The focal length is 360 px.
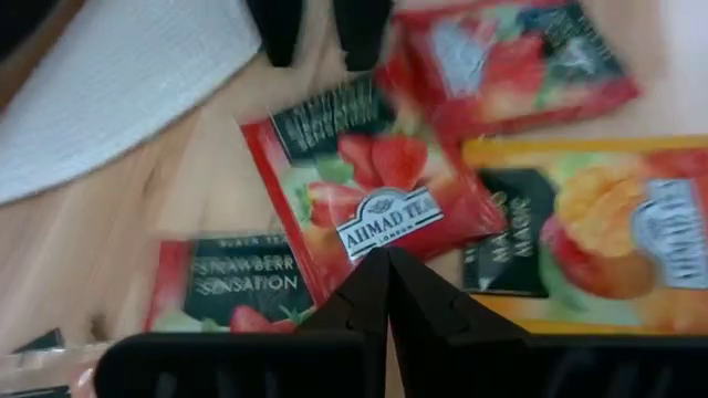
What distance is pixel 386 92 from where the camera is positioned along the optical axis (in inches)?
5.77

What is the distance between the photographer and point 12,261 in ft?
0.467

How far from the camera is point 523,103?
139mm

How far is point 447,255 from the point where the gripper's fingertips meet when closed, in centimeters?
2.6

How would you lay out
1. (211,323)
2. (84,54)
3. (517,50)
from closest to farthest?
(211,323)
(517,50)
(84,54)

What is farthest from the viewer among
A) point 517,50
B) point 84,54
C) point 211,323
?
point 84,54

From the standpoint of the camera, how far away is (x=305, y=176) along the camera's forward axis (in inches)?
5.39

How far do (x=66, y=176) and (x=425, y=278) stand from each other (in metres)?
0.159

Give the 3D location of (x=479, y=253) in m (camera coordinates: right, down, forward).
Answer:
(0.042, 0.018, 0.123)

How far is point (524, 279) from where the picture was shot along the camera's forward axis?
11.9 cm

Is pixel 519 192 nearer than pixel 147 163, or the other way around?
pixel 519 192

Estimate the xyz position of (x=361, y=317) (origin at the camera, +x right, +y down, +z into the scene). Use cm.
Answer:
(0.1, 2.1, 6.4)

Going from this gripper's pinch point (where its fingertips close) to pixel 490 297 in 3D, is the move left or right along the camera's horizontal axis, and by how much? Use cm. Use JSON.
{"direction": "right", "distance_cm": 3.4}

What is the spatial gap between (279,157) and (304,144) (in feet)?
0.037

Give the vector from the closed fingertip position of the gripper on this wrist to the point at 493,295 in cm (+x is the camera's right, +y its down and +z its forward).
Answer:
(3.5, 1.2, 0.9)

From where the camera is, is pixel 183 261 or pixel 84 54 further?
pixel 84 54

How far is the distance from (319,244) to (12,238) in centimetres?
13.0

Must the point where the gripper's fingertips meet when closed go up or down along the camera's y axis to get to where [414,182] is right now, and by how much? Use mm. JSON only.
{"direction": "up", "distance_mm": 26}

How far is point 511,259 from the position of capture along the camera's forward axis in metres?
0.122

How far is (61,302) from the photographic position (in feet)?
0.436

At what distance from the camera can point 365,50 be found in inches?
4.68

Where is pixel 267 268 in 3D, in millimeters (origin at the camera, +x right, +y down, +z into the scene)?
(-32, 24, 128)

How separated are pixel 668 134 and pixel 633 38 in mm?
45

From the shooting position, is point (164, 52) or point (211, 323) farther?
point (164, 52)

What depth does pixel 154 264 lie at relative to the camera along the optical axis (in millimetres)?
135

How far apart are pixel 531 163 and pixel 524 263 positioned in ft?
0.126

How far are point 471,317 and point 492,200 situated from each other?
0.074m
